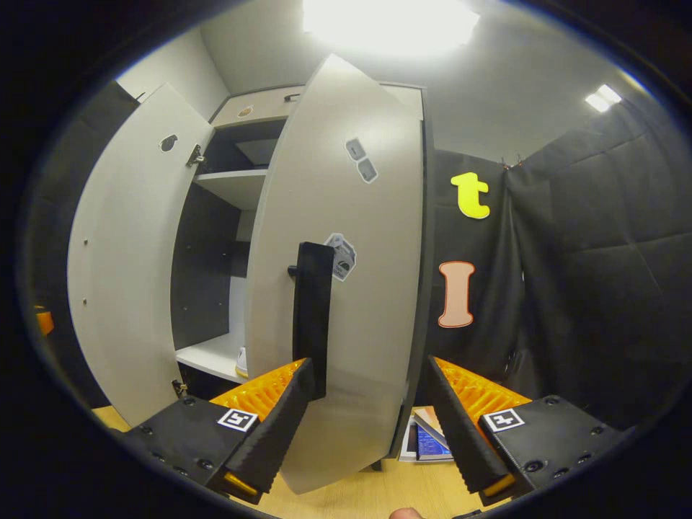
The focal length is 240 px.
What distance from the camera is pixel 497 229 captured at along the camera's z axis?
0.870 m

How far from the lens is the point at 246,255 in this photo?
0.655m

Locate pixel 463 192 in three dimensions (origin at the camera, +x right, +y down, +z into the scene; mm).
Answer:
(536, -360, 921)

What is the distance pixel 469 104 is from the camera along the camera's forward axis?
922mm

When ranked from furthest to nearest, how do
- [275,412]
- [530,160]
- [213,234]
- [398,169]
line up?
[530,160] > [213,234] > [398,169] > [275,412]

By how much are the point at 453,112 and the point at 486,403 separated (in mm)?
1463

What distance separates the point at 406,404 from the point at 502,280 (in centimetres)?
80.4

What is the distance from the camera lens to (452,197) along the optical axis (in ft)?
3.033

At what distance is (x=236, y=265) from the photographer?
2.144 feet

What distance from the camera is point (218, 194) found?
1.701ft

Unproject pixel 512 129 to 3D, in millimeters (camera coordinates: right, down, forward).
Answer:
(908, -859, 841)

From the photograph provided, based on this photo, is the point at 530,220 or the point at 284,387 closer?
the point at 284,387

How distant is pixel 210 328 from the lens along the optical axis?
54.3cm

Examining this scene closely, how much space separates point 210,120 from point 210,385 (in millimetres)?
783

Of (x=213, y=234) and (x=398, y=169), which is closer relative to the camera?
(x=398, y=169)

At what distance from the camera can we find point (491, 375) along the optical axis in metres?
0.757

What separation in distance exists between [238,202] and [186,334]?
0.422m
